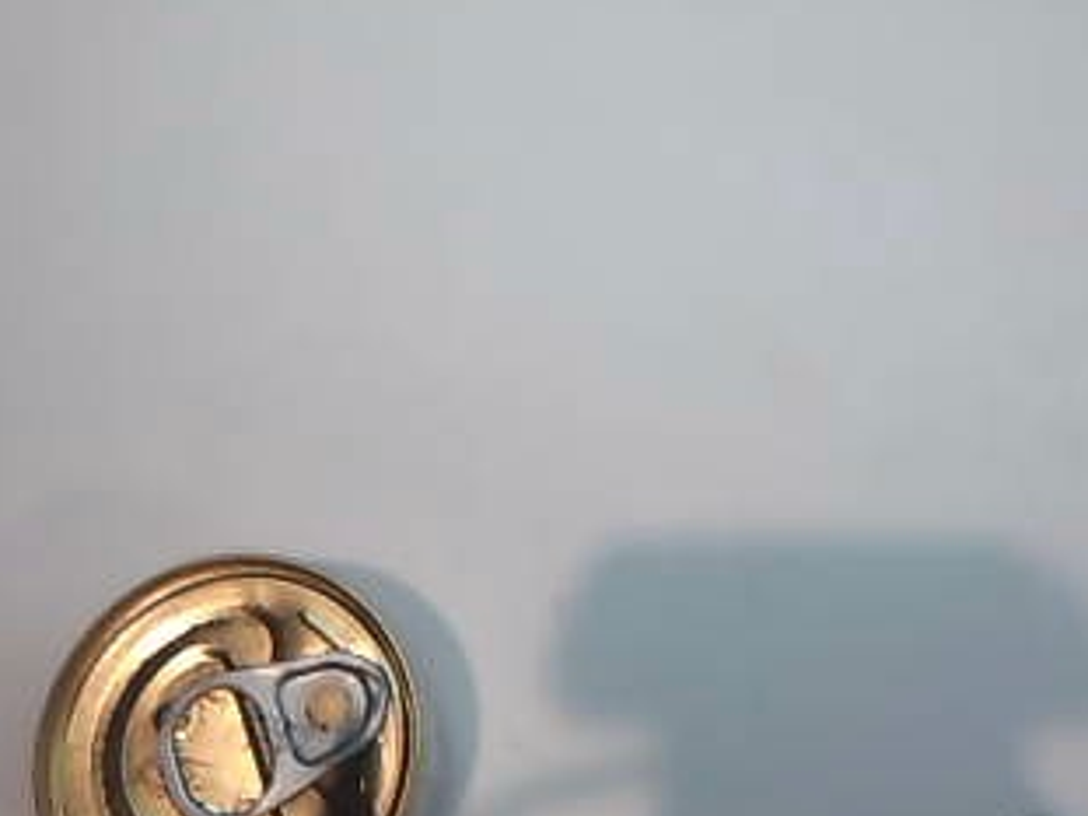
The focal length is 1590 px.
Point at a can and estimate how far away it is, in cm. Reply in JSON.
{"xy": [236, 723], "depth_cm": 22.3}
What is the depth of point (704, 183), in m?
0.29
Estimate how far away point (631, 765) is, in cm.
25.3
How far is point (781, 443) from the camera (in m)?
0.27
